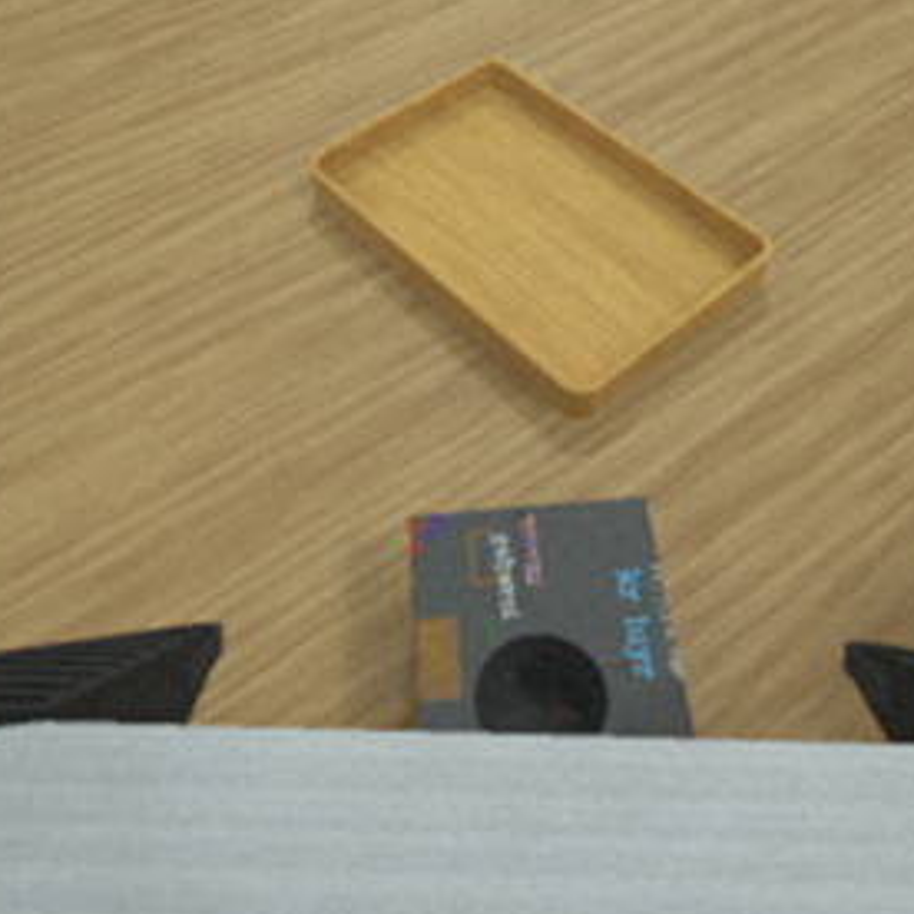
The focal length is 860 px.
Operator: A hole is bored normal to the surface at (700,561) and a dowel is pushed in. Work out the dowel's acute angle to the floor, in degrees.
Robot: 90°
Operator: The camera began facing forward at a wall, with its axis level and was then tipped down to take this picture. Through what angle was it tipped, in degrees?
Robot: 58°
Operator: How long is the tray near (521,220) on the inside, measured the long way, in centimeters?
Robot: 11cm
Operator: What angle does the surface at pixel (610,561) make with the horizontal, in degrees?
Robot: 0°
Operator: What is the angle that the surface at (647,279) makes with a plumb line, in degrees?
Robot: 90°
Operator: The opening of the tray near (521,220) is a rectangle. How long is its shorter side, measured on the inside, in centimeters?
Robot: 7cm
